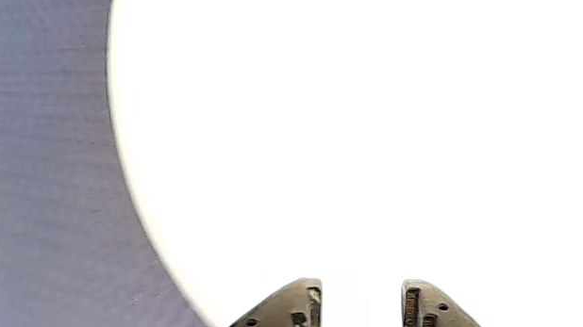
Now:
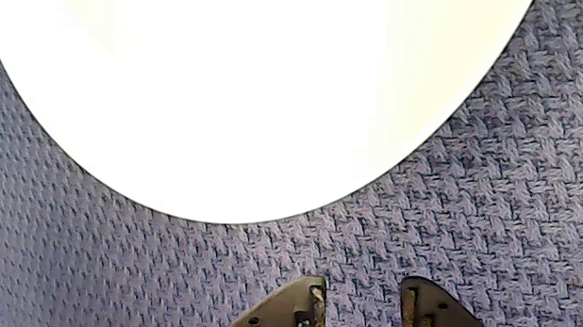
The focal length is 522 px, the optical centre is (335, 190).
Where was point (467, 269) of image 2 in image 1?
out of view
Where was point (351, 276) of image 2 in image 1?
out of view
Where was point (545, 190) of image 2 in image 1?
out of view
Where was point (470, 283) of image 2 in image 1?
out of view
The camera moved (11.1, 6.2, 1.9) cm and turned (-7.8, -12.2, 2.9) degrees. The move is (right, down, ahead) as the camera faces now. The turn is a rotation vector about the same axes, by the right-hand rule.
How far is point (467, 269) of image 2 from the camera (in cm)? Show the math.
Same point in image 1: out of view, so can't triangulate
Depth by eye ≈ 14.8 cm
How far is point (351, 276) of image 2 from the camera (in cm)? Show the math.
Same point in image 1: out of view, so can't triangulate
Depth by eye ≈ 17.3 cm
